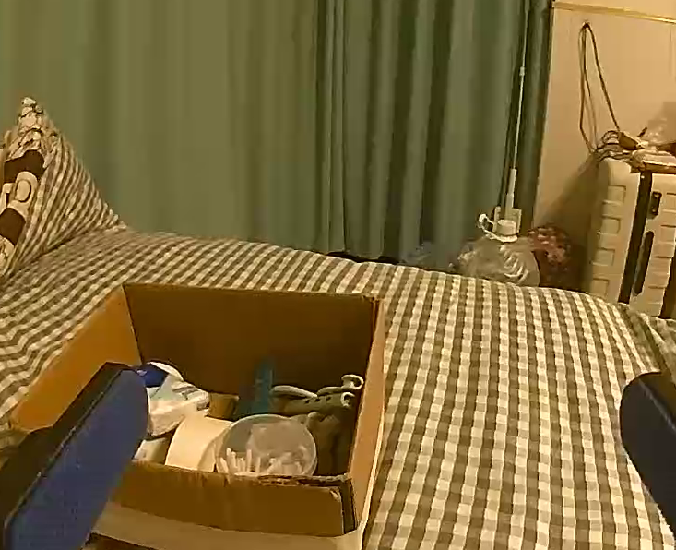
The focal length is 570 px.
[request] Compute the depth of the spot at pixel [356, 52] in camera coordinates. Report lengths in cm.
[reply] 219.8 cm, roughly.
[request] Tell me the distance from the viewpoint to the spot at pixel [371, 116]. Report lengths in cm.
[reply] I'd estimate 228.2 cm.
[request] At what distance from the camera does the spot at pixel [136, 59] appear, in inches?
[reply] It's roughly 47.6 in from the lens.
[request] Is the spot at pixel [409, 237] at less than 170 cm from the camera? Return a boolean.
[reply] False
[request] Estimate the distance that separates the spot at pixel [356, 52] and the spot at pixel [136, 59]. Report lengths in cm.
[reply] It's about 120.4 cm.
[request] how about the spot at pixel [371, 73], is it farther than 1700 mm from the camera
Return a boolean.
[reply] True
